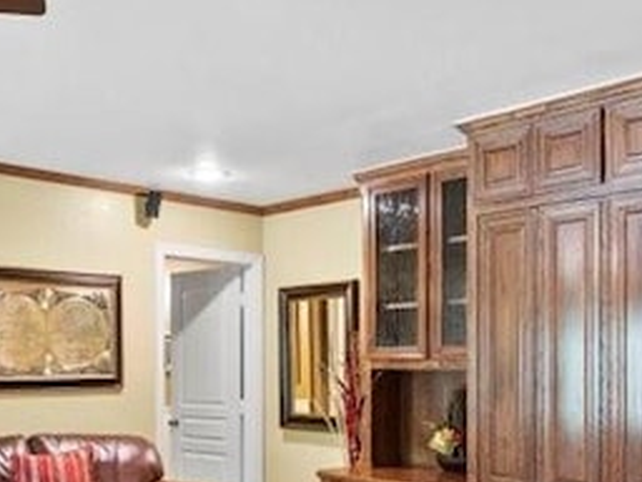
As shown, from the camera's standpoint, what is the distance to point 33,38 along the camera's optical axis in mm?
3062

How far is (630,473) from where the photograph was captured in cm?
316

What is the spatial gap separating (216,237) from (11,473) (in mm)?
2125

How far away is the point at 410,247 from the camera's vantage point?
15.0 feet

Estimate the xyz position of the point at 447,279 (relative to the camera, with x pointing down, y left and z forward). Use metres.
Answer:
(0.21, -0.64, 4.35)

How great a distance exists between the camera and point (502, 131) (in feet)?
12.5

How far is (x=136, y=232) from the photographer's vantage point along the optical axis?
5480 millimetres

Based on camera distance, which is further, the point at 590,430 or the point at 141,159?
the point at 141,159

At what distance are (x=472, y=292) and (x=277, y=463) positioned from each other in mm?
2408

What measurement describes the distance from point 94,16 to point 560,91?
5.90 feet

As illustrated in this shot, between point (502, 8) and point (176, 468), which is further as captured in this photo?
point (176, 468)

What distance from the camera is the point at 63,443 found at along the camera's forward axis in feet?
15.1

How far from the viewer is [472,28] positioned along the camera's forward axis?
2.92m

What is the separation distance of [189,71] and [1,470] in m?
2.30

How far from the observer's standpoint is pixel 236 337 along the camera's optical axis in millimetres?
5883

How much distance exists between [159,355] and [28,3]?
11.9 feet

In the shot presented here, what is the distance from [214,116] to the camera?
3929mm

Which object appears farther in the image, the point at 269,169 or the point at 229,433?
the point at 229,433

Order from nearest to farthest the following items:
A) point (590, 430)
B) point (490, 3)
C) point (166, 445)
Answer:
1. point (490, 3)
2. point (590, 430)
3. point (166, 445)

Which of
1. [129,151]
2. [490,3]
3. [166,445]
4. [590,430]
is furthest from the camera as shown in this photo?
[166,445]

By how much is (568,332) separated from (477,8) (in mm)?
1367

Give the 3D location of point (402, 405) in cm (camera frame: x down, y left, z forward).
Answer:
(94, -46, 483)

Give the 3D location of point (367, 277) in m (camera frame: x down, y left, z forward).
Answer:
(0.21, -0.25, 4.72)
